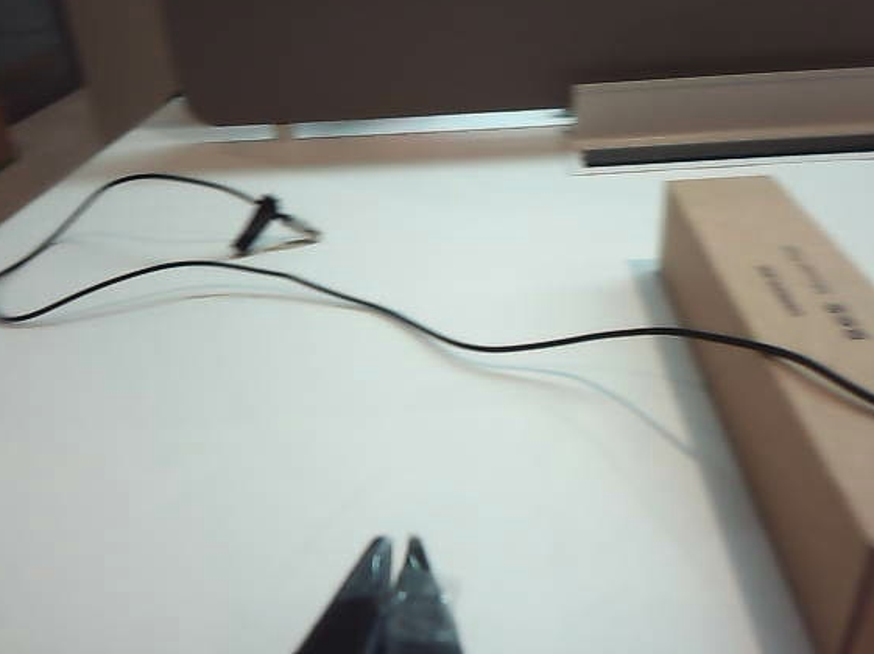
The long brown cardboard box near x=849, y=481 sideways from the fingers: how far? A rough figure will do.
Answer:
right: 13 centimetres
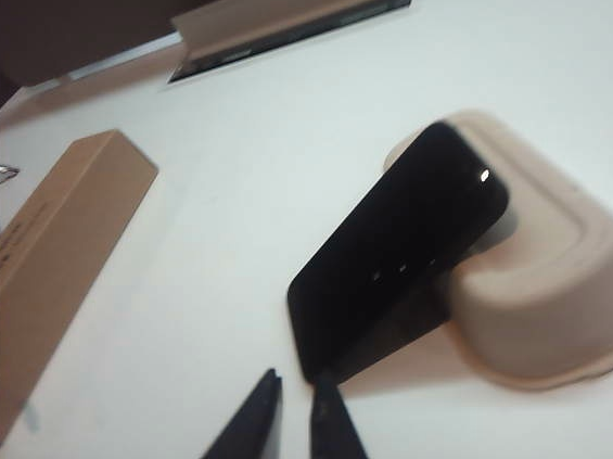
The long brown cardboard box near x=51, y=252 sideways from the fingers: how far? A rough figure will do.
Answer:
left: 25 centimetres
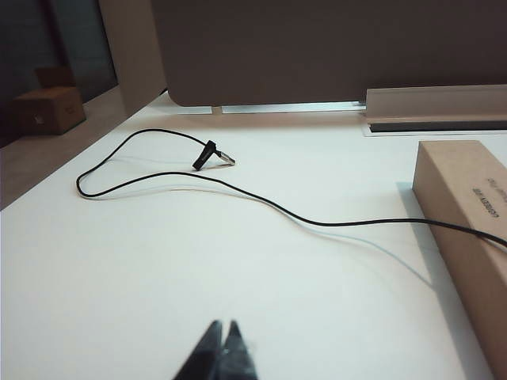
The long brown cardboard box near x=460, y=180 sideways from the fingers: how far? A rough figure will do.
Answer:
right: 19 centimetres
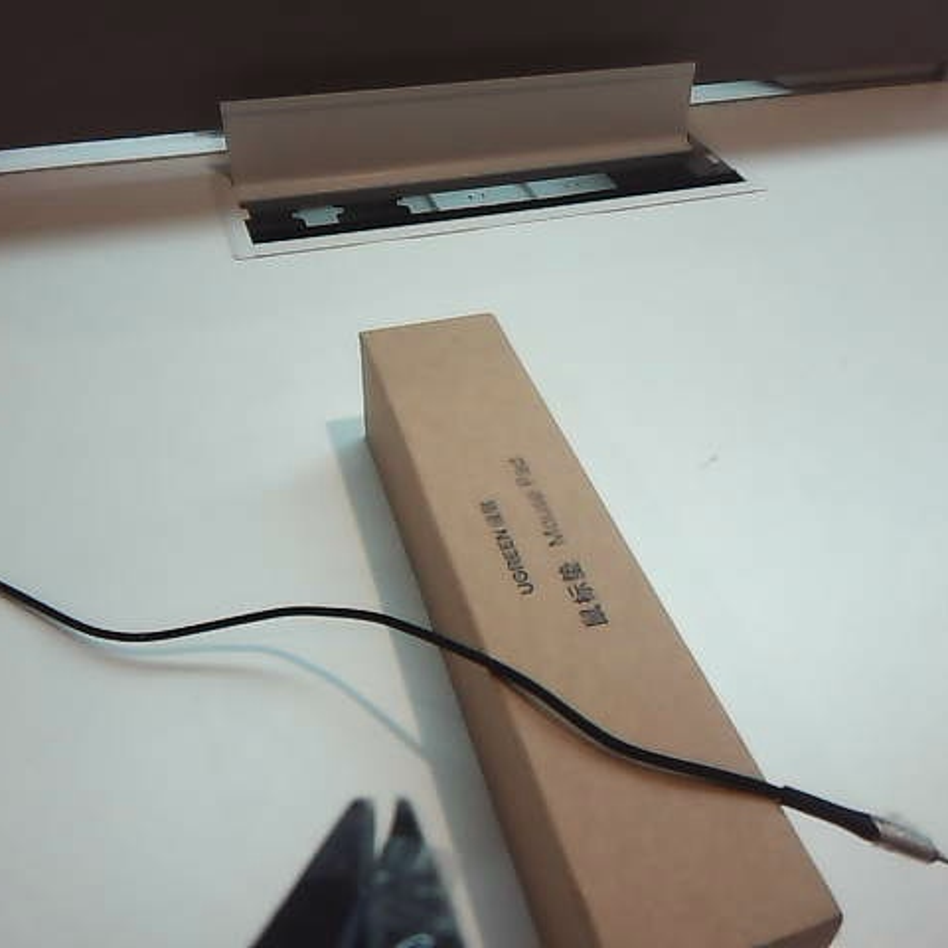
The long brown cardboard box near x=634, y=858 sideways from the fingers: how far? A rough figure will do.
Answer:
right: 5 centimetres
